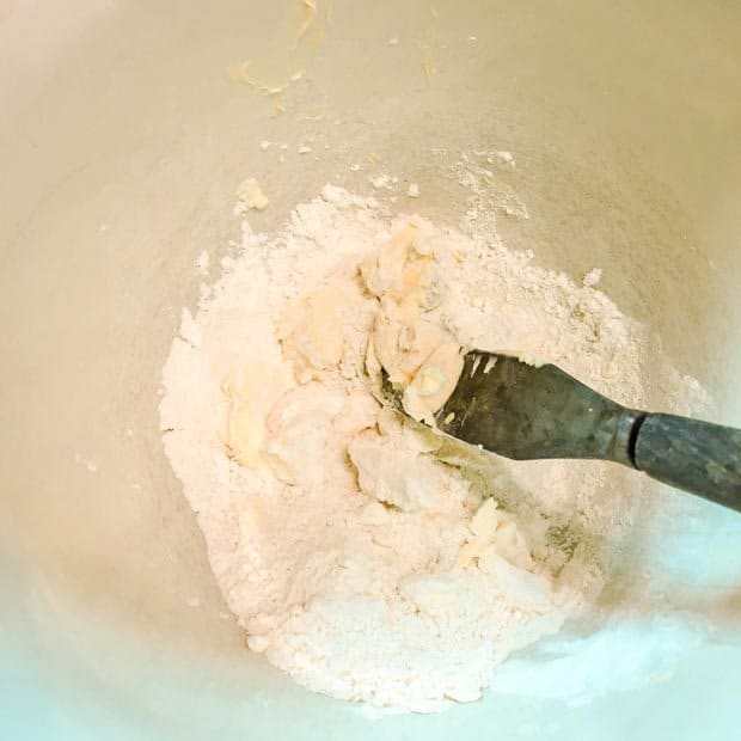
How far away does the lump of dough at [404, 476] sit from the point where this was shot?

29.6 cm from the camera.

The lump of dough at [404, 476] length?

It's 3.6 cm long.

